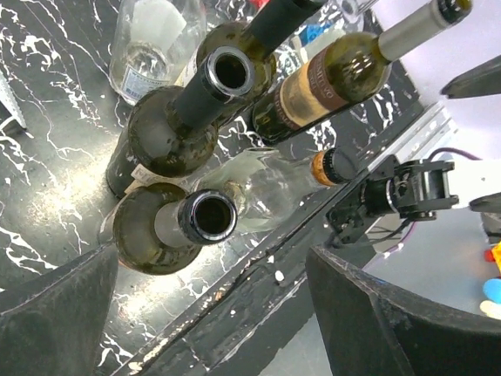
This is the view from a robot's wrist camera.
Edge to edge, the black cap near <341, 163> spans three centimetres.
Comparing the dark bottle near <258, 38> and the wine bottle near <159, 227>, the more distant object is the dark bottle.
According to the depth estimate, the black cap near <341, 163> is twenty-five centimetres from the camera.
